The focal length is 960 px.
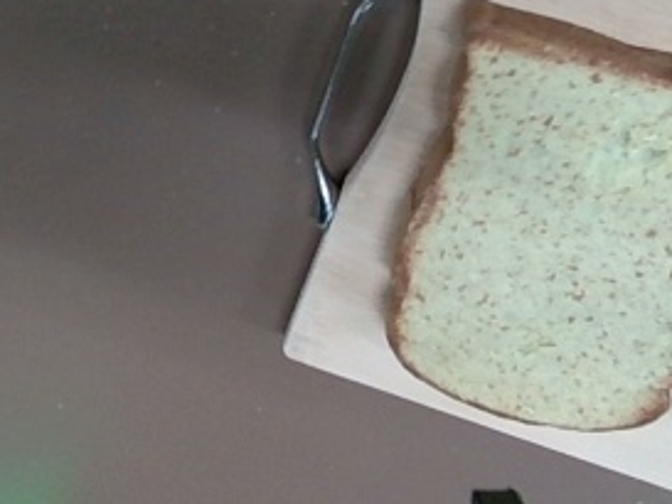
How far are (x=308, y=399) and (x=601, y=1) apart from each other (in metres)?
0.20

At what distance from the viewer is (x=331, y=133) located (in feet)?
1.08

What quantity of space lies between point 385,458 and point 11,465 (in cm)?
18.1

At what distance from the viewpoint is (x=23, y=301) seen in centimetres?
39.4

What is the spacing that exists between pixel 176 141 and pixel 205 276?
6.0 centimetres

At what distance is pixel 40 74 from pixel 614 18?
0.637 ft

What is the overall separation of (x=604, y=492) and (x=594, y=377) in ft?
0.29

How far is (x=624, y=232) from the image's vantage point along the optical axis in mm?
307

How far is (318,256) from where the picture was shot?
1.147 ft

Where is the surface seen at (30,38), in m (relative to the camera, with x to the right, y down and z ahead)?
(-0.107, -0.075, 0.323)

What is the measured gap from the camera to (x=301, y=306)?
1.190ft

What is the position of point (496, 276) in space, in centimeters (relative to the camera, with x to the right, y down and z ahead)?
(5.2, 0.8, 32.3)

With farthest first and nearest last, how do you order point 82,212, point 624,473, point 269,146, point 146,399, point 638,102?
point 146,399 > point 624,473 > point 82,212 > point 269,146 > point 638,102

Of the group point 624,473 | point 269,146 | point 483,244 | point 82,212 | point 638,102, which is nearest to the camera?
point 638,102

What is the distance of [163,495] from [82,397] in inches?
2.57

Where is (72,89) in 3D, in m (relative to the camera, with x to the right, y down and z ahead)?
(-0.095, -0.058, 0.333)

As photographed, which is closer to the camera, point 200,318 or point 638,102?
point 638,102

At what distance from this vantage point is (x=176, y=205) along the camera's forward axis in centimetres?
35.6

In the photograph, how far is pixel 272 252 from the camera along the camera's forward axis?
1.190 feet

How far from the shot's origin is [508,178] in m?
0.30

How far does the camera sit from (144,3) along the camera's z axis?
1.018 feet

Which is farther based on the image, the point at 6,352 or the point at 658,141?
the point at 6,352
